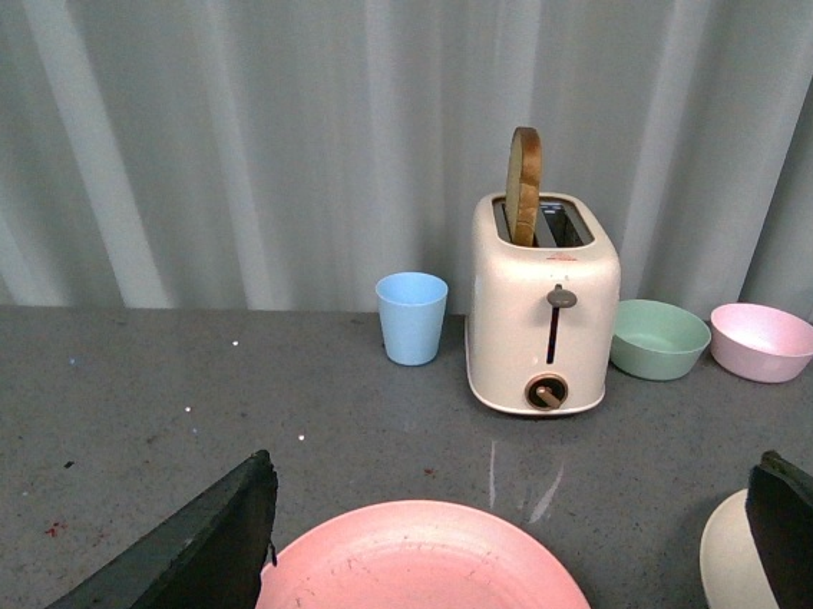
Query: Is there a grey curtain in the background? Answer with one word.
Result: Yes
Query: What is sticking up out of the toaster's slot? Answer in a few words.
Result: A slice of bread
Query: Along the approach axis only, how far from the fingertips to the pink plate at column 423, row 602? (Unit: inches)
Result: About 6.6 inches.
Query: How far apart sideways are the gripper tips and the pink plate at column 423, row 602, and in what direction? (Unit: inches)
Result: 1.2 inches to the left.
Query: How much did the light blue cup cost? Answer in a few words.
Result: Can't tell from the photo
